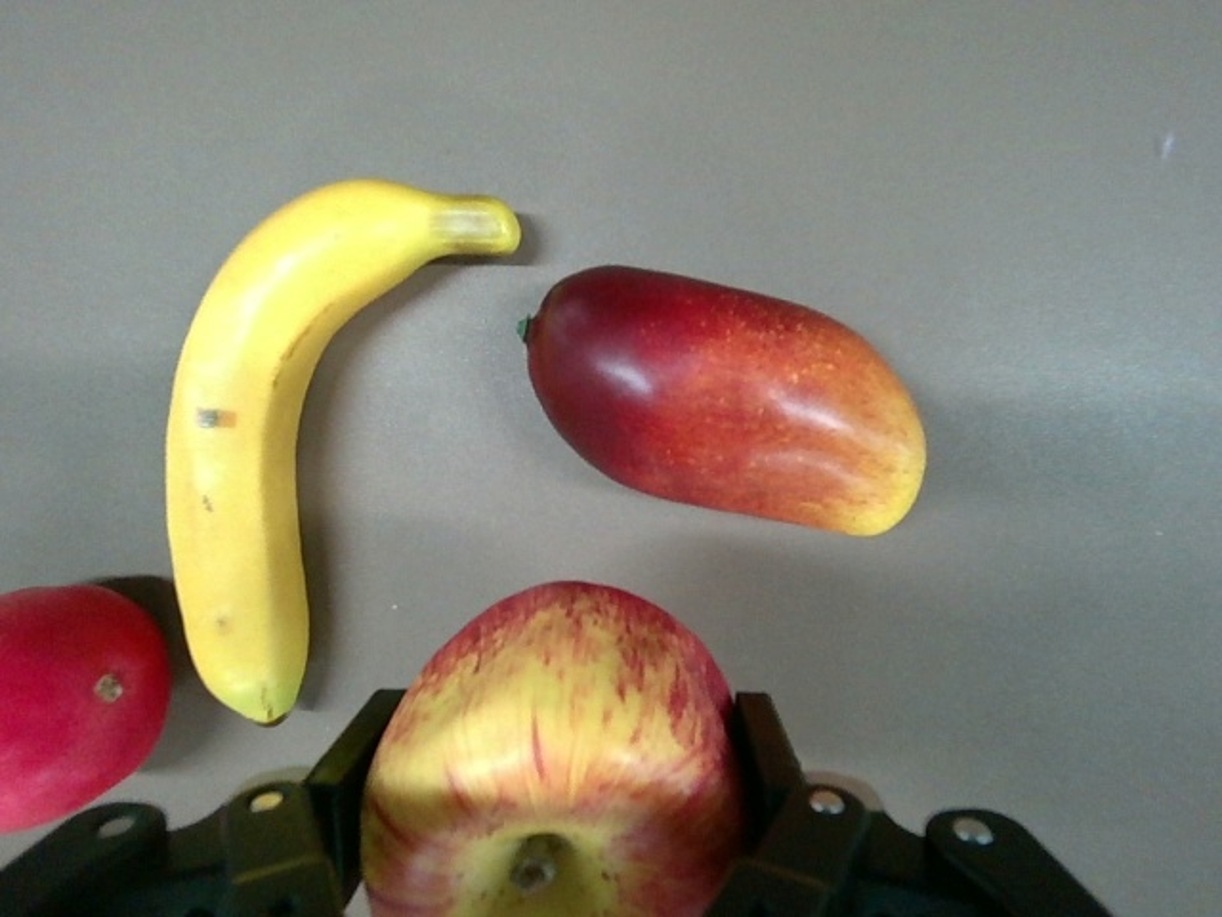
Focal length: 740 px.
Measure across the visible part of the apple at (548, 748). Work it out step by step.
Real span ≈ 5.9 cm
Edge pixels: (379, 748), (730, 748)
Span in pixels = 730 − 379 = 351 px
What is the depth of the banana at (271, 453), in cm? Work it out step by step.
Real span ≈ 15.7 cm
Edge pixels: (185, 630), (402, 185)
Span in pixels = √((402 − 185)² + (630 − 185)²) = 495 px
Distance from the camera = focal length × real span / span in pixels = 740 × 15.7 / 495 = 23.5 cm
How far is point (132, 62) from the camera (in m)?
0.256
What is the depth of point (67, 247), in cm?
26.4
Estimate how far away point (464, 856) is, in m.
0.114
